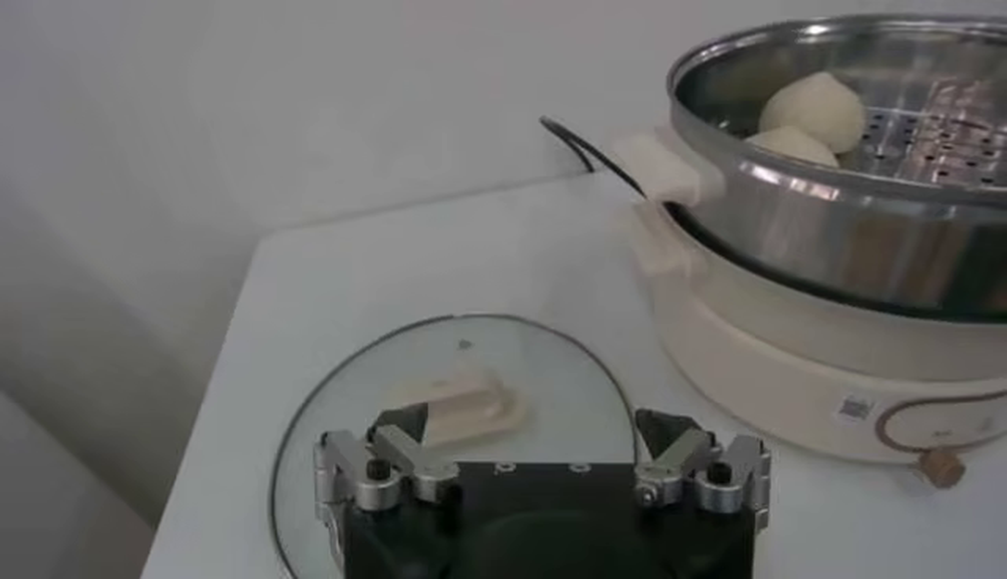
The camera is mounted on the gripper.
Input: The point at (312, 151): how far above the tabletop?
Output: 9.1 centimeters
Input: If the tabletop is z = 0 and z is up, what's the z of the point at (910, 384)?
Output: 8.5 centimeters
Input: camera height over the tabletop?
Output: 34.7 centimeters
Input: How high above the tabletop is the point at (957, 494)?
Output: 0.0 centimeters
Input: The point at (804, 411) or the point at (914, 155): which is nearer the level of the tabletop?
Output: The point at (804, 411)
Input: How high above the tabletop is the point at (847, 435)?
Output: 3.5 centimeters
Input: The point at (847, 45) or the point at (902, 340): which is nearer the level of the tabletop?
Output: The point at (902, 340)
